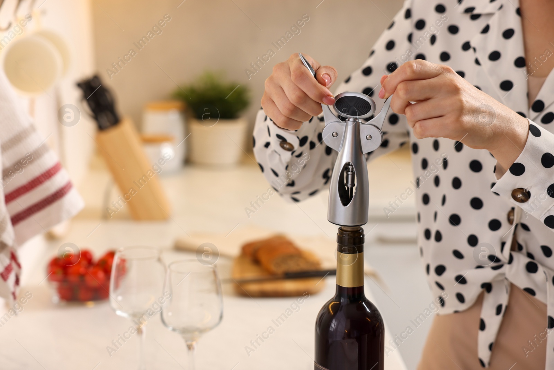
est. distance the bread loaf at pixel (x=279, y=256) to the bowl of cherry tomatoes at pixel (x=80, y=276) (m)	0.4
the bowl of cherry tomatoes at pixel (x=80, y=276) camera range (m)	1.3
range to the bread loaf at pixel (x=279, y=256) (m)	1.4
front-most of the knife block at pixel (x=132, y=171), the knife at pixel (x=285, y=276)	knife
